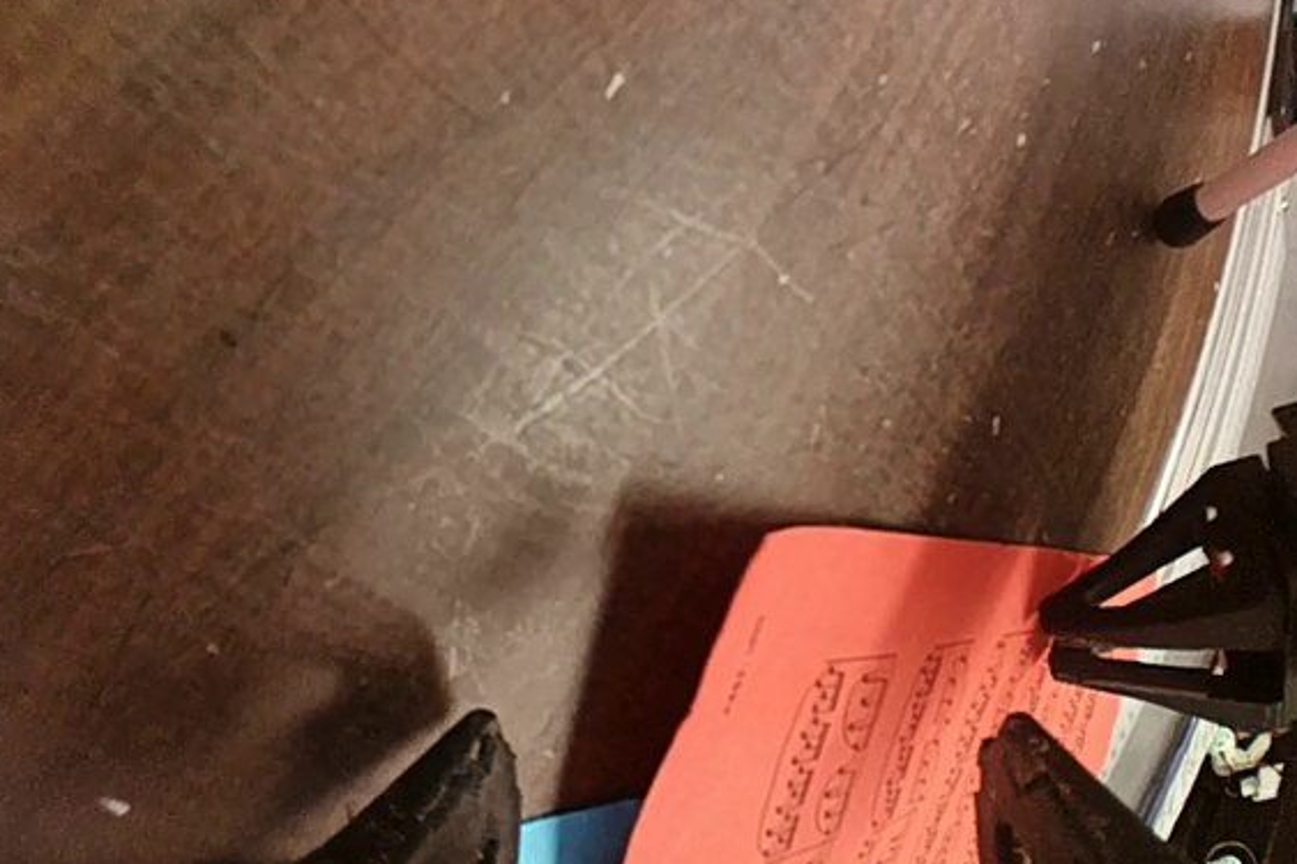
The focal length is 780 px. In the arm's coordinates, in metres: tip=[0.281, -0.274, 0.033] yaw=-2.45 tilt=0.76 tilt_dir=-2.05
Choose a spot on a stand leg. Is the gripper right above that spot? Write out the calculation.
Stand leg: at (1272, 160)
Going straight down, the gripper lands at: (612, 660)
Gap right in the image ≈ 0.200 m
Gap up in the image ≈ 0.098 m
Image right, in the arm's axes = (cos(yaw), sin(yaw)) = (cos(-2.45), sin(-2.45)) = (-0.770, -0.638)
Image up, in the arm's axes = (-sin(yaw), cos(yaw)) = (0.638, -0.770)
Move = gap right × image right + gap up × image up = 0.200 × (-0.770, -0.638) + 0.098 × (0.638, -0.770) = (-0.091, -0.203) m
New position = tip + move = (0.281, -0.274) + (-0.091, -0.203) = (0.190, -0.477) m
Length of the move = √((-0.091)² + (-0.203)²) = 0.222 m
Lined up (within 0.02 m)? 0.222 ≥ 0.02, so no
